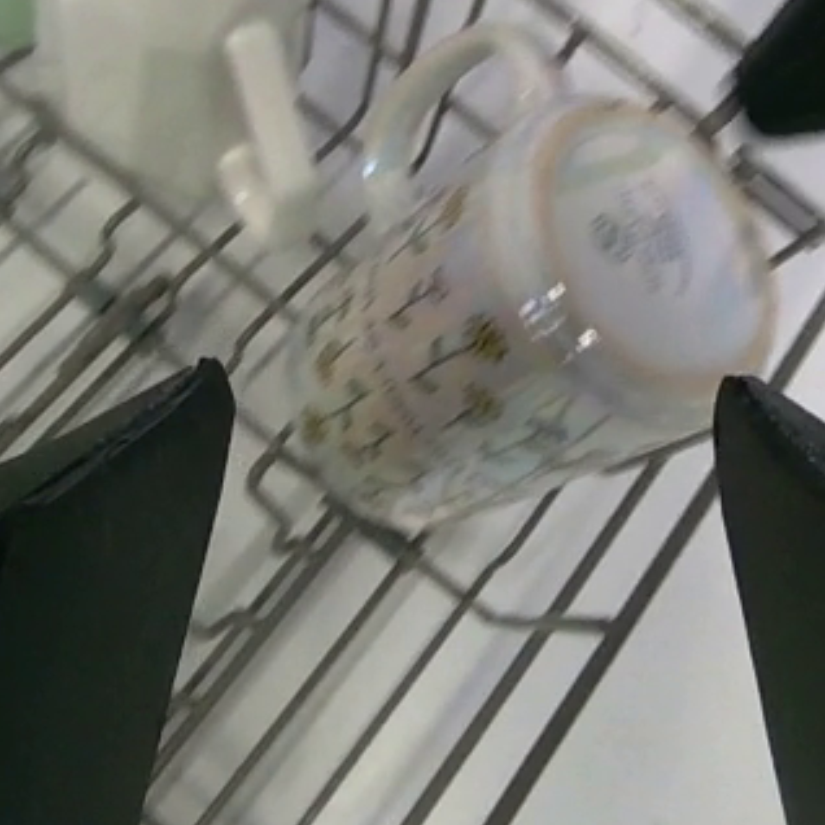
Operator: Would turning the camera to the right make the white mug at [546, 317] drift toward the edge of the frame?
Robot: no
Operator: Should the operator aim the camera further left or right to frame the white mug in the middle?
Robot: right
